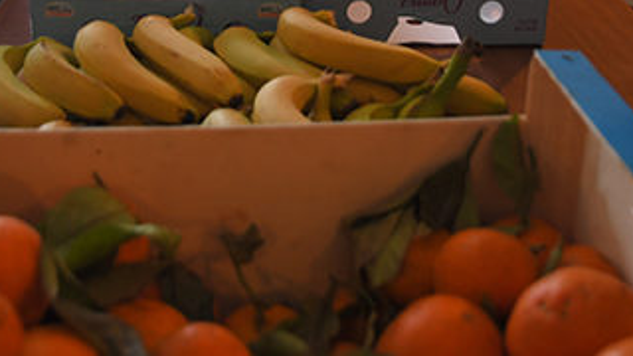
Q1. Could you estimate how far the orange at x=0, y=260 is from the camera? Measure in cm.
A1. About 103.0cm.

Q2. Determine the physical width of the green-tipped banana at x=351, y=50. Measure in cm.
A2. About 3.7cm.

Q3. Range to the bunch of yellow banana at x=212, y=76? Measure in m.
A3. About 1.398m.

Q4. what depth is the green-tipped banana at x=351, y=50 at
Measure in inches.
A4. About 56.2in.

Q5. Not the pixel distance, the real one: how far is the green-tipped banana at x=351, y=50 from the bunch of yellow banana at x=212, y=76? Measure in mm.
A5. About 134mm.

